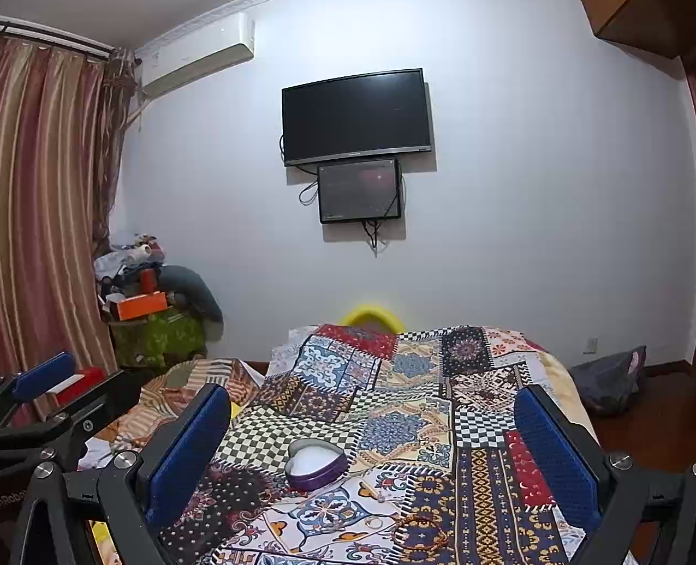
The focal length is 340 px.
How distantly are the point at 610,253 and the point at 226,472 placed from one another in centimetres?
188.2

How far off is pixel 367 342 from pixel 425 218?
0.814 meters

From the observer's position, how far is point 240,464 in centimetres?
51.1

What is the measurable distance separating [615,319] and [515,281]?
2.239ft

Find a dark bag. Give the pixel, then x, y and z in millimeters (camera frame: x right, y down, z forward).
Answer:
[612, 381], at (1285, 475, 1219)

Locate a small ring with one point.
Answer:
(375,523)

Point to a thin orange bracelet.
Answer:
(417,532)

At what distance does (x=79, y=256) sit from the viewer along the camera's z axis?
1.534m

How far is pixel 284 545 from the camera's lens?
0.924 feet

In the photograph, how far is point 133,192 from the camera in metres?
1.973

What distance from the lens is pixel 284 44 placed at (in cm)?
157.7

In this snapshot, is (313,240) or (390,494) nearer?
(390,494)

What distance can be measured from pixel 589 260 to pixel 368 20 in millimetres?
1756

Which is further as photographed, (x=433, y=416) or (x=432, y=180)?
(x=432, y=180)

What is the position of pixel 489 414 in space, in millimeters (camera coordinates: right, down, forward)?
(287, 268, 607)

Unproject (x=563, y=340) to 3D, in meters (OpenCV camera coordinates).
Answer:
(1.149, 0.305, 1.526)

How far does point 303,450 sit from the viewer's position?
52.1cm

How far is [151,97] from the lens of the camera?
1842 mm

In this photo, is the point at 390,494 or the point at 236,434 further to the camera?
the point at 236,434

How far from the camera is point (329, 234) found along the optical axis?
5.627 ft
